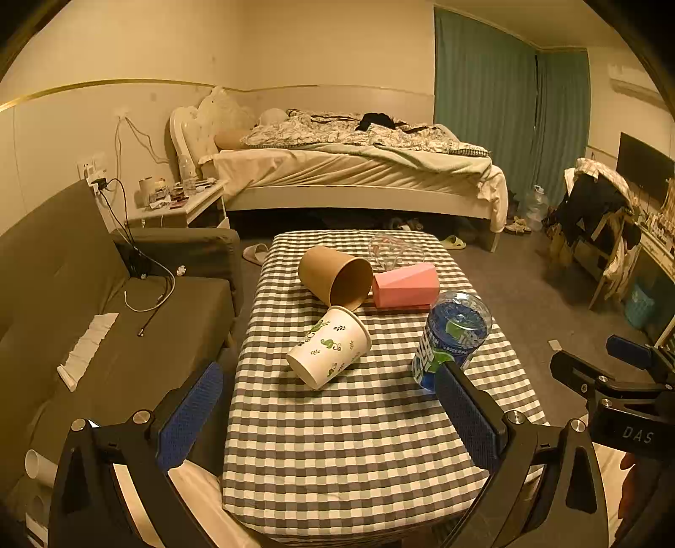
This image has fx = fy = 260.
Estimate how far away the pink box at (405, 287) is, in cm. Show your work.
True size ≈ 6.3 cm
Endpoints: (405, 267), (405, 308)
Size in pixels = 308 - 267 = 41 px
Depth = focal length × true size / size in pixels = 260 × 6.3 / 41 = 40.0 cm
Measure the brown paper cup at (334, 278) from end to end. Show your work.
True size ≈ 11.3 cm
Endpoints: (298, 267), (369, 290)
Size in pixels = √((369 - 298)² + (290 - 267)²) = 75 px
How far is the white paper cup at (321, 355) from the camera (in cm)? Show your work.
True size ≈ 9.1 cm
Endpoints: (300, 377), (358, 319)
Size in pixels = √((358 - 300)² + (377 - 319)²) = 82 px
Depth = focal length × true size / size in pixels = 260 × 9.1 / 82 = 28.9 cm
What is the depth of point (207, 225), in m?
1.256
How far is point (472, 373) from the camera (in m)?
0.293
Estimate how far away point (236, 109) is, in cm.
183.1
